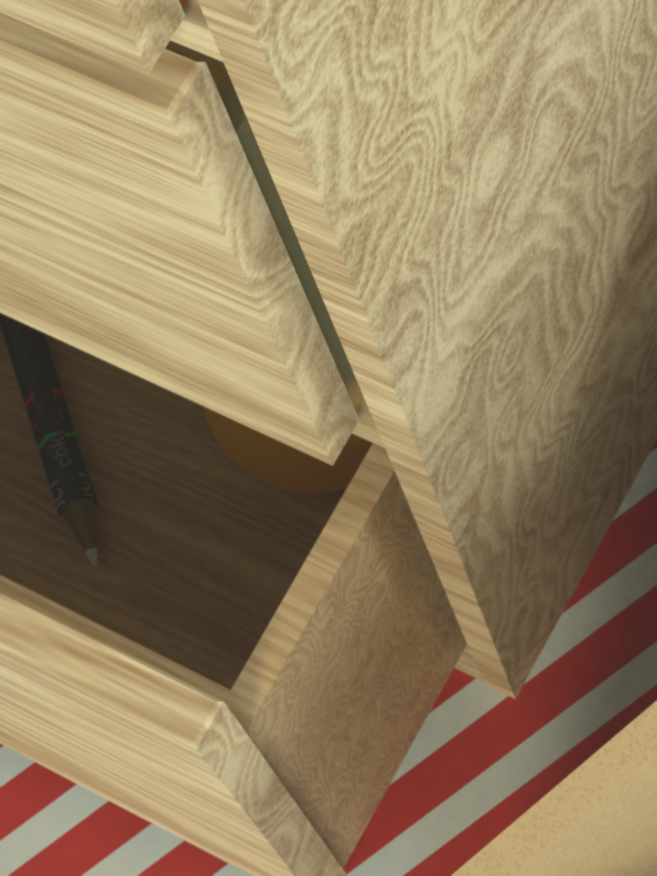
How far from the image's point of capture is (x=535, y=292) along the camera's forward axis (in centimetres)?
62.7

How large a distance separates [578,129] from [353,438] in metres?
0.156

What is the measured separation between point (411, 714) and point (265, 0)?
33.2 centimetres

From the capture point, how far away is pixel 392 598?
0.682m

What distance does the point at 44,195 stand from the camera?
1.755 ft

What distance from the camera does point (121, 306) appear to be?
0.575 meters

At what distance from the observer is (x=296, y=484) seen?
75.1 cm

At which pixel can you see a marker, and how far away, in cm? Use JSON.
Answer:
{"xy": [53, 430], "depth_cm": 79.1}

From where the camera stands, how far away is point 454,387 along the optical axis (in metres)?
0.604

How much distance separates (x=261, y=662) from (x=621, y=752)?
0.131m

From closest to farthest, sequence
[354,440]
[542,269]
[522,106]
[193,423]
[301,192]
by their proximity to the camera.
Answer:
[301,192]
[522,106]
[542,269]
[354,440]
[193,423]

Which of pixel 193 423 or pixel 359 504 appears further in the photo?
pixel 193 423

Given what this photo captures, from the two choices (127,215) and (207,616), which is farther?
(207,616)

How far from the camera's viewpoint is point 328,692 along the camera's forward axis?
66.8 cm

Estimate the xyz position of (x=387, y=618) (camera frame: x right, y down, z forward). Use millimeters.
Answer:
(15, 45, 685)

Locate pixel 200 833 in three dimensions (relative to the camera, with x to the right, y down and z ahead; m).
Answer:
(-0.033, 0.103, 0.719)

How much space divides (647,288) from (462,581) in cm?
9.4

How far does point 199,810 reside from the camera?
0.681 meters
